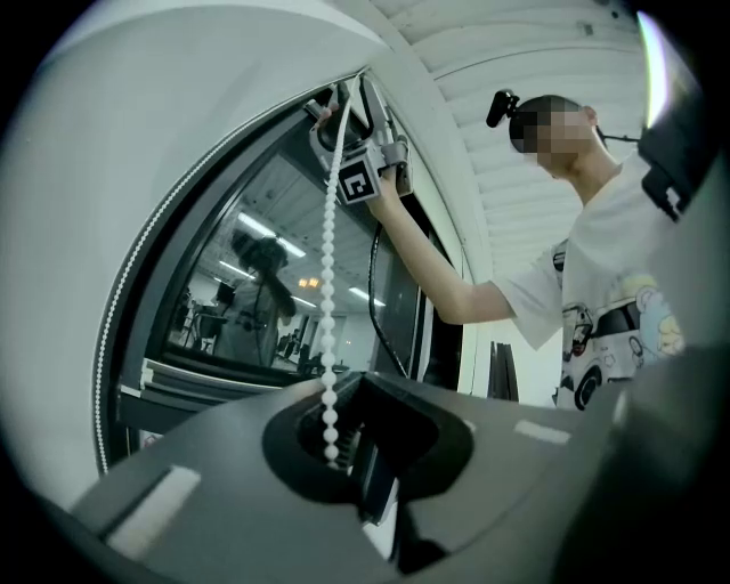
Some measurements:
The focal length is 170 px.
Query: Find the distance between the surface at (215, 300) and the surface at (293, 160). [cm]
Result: 41.1
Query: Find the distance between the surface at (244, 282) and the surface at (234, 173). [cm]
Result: 21.1
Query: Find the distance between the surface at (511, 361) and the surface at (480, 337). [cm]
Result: 59.3
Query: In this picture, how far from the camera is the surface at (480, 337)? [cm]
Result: 235.4
